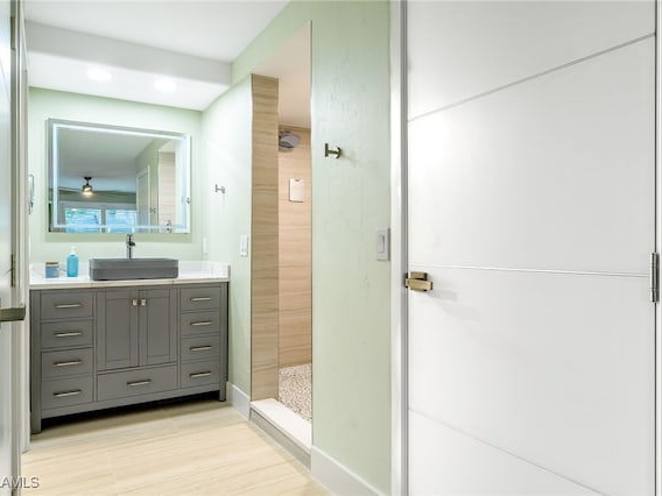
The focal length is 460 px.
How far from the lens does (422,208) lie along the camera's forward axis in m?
1.59

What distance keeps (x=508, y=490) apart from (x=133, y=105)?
3.57m

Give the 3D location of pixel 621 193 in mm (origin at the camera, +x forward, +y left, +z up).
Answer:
(1019, -645, 120)

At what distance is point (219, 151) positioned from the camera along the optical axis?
3439mm

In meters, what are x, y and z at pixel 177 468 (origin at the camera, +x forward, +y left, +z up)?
(2.30, 0.77, -1.11)

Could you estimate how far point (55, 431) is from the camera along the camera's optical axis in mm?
2779

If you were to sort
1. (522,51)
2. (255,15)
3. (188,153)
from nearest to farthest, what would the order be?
(522,51), (255,15), (188,153)

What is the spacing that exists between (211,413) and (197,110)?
7.87 feet

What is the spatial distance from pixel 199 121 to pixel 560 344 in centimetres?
343

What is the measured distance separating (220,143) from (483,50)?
243 cm

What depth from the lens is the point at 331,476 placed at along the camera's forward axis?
208 cm

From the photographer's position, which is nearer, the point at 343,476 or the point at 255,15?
the point at 343,476

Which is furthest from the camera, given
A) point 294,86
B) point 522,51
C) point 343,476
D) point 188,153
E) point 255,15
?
point 188,153

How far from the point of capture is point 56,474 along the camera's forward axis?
88.0 inches

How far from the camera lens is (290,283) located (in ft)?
13.8

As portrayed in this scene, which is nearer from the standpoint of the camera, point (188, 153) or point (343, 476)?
point (343, 476)

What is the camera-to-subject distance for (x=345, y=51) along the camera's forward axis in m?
2.00

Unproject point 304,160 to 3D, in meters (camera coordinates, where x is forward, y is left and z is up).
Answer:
(4.32, 0.25, 0.83)

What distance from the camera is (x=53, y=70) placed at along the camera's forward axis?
2.94 metres

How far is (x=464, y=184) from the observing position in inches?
55.9

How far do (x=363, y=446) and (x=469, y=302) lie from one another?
2.81 feet

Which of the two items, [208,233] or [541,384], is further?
[208,233]

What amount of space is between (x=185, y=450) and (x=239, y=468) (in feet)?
1.31
